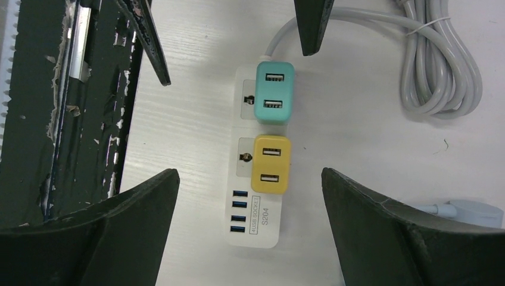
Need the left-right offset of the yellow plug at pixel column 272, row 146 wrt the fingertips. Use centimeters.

Should be 1.6 cm right.

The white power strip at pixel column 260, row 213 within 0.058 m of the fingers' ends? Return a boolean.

False

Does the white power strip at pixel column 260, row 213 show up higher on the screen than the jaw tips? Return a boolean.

False.

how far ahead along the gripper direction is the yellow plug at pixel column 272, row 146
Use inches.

It's 1.1 in.

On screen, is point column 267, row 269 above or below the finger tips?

Point column 267, row 269 appears below the finger tips in the shot.

